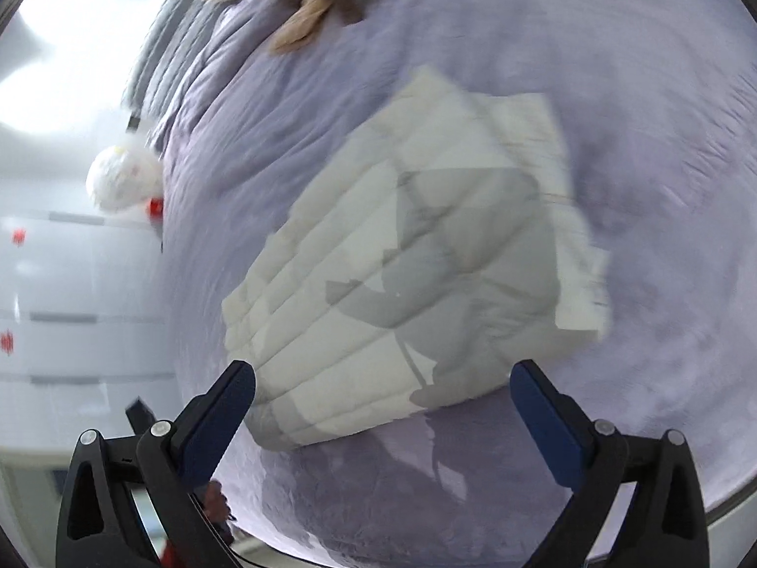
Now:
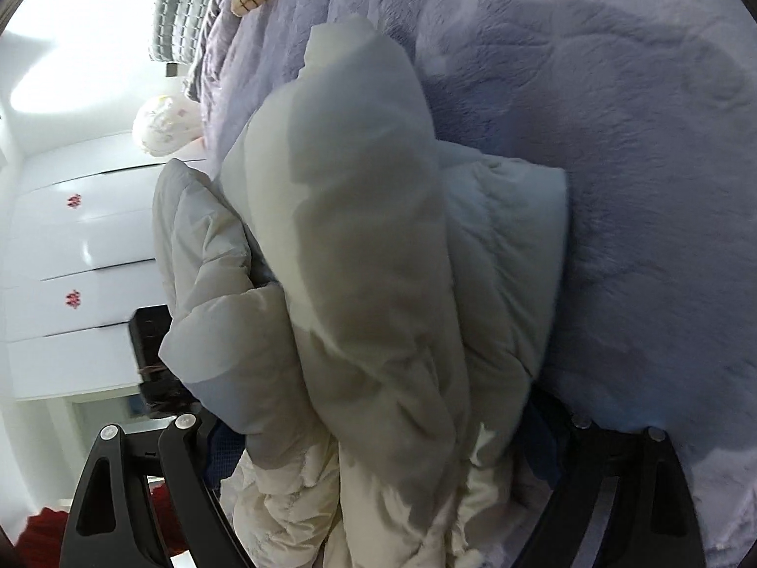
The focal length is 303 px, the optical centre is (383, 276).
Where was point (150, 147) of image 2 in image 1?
[101, 198]
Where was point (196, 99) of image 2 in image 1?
[160, 154]
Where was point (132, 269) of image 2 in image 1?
[67, 330]
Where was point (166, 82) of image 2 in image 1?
[125, 136]
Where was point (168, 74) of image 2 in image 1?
[129, 128]
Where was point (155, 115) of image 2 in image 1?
[110, 166]
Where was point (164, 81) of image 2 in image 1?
[125, 130]
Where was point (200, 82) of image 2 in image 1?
[168, 136]
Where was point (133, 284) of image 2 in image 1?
[67, 346]
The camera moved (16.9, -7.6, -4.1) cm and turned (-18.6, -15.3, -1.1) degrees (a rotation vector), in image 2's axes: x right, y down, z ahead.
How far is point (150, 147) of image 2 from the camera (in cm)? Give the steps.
Same point in image 1: (101, 198)
Lens distortion: too large to triangulate
Depth by eye ≈ 148.5 cm
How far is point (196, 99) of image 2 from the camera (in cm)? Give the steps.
Same point in image 1: (160, 154)
Lens distortion: too large to triangulate
Depth by eye ≈ 110.3 cm
